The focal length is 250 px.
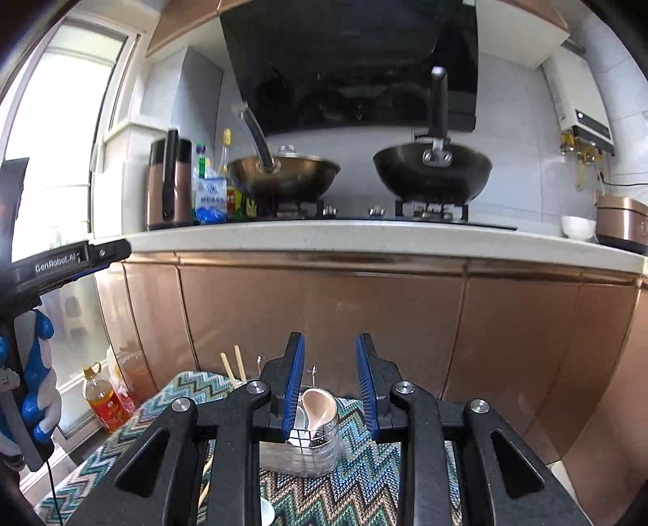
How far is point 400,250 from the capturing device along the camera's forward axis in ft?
1.22

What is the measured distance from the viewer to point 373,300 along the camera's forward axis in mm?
406

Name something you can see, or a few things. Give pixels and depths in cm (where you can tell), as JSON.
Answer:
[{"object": "beige spoon", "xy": [317, 409], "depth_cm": 27.6}, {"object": "chopsticks", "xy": [240, 364]}, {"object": "holder", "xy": [308, 449], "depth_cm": 25.3}]

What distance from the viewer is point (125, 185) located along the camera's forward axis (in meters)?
0.49

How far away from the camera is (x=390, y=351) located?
42.2cm

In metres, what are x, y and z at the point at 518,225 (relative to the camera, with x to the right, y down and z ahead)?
(0.783, -0.210, 0.802)

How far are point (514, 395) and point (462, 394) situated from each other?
13.9 cm

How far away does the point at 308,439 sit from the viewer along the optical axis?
9.92 inches

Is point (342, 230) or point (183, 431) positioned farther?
point (342, 230)

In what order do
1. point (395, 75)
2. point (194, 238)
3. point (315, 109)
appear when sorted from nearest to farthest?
1. point (194, 238)
2. point (395, 75)
3. point (315, 109)

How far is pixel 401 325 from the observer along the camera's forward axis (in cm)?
40.6

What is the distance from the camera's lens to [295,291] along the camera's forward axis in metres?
0.43

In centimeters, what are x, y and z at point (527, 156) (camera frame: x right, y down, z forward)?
(84.4, -50.8, 72.0)

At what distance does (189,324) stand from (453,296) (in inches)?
21.91

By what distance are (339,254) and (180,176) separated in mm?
493

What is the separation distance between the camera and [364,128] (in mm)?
859

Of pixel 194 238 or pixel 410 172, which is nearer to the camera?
pixel 194 238

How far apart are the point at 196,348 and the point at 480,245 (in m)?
0.63
